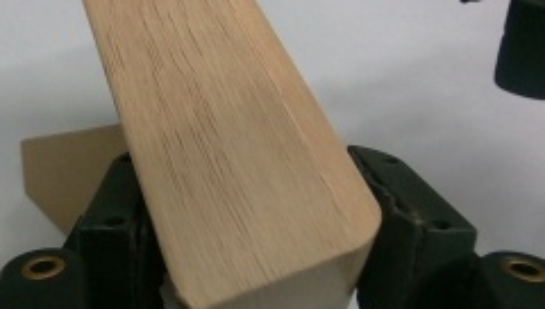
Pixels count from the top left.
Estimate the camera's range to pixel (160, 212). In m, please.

0.061 m or so.

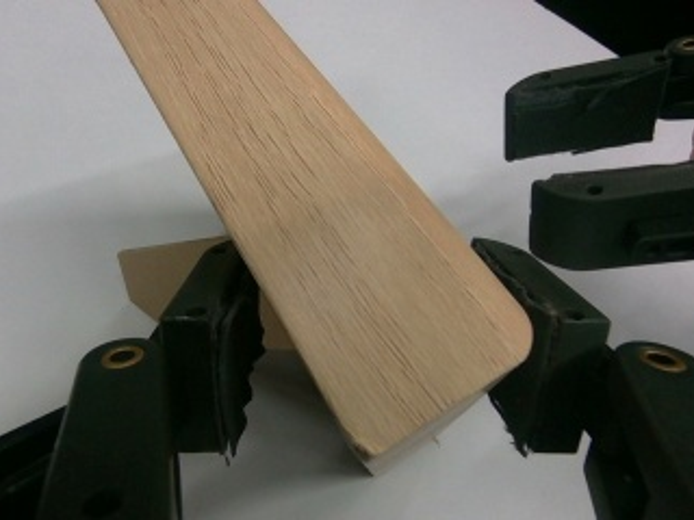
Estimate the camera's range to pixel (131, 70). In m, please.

0.255 m or so.

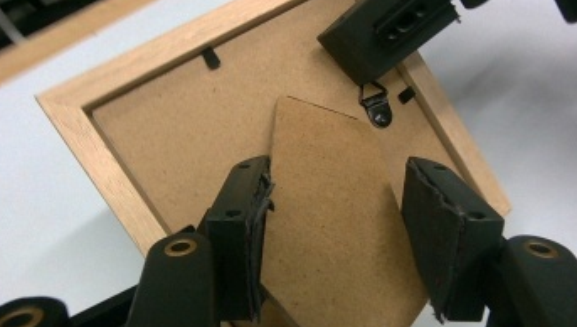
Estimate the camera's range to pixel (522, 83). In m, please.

0.207 m or so.

